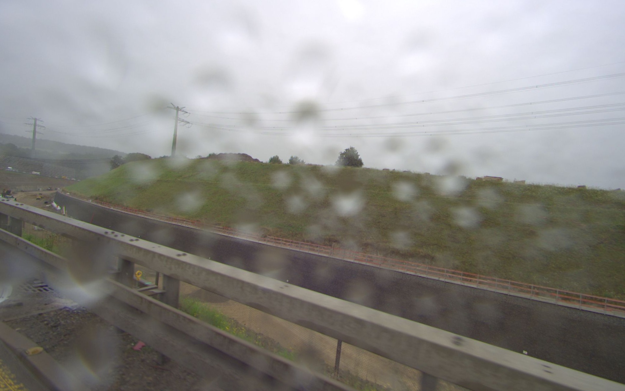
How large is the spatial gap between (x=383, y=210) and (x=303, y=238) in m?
14.1

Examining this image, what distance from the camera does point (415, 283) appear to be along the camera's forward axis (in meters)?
38.4

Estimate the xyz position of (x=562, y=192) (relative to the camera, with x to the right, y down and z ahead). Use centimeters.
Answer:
(3814, -181, 4928)

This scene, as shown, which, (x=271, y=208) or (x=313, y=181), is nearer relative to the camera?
(x=271, y=208)

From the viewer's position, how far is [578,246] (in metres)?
37.6

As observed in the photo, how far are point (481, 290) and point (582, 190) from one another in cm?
2869

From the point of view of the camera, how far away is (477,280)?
34.7m

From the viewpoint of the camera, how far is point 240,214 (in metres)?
66.6

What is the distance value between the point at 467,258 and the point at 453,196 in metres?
18.0

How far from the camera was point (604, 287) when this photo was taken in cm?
3230

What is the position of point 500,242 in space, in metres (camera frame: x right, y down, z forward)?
(23.82, 4.74, 40.98)

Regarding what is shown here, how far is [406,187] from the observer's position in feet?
202

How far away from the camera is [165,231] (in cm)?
7193

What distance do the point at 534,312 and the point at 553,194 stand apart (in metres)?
26.1

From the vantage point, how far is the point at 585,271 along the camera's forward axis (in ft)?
113

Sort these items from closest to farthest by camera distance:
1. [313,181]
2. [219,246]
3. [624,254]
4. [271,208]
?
[624,254]
[219,246]
[271,208]
[313,181]

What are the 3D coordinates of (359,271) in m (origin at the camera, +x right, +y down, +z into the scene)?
(6.05, 8.60, 42.56)

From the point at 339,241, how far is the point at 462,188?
81.3 ft

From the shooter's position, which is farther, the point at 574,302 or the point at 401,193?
the point at 401,193

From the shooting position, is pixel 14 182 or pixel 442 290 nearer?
pixel 14 182

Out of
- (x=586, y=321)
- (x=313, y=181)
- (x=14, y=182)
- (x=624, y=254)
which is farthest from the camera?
(x=313, y=181)

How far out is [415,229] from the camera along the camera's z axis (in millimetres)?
47521

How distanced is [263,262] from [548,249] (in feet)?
128
